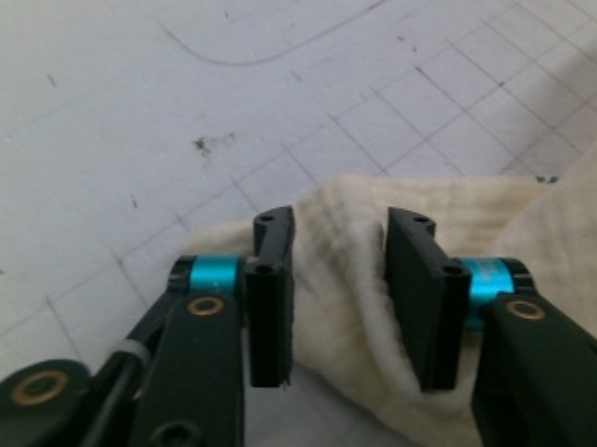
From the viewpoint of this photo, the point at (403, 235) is 0.09 meters away.
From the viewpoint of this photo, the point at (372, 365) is 0.09 meters away.
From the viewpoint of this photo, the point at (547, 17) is 0.16 meters away.
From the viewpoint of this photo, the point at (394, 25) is 0.15 meters away.
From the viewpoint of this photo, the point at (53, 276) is 0.11 meters away.
